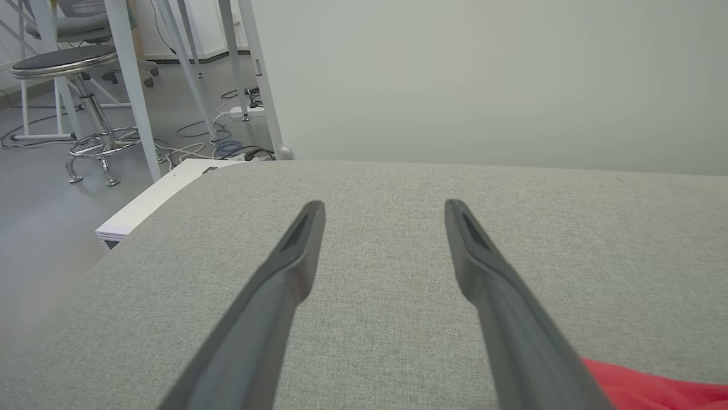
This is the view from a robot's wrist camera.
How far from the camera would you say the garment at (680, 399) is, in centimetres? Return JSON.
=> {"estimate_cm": 18.0}
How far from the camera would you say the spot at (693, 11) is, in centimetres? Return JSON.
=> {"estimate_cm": 42.7}
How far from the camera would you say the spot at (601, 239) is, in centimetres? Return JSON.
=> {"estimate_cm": 30.0}
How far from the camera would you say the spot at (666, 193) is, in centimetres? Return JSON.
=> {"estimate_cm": 36.7}
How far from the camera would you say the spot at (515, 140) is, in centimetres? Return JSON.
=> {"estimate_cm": 63.2}
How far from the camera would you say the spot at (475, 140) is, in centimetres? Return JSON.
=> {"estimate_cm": 65.4}
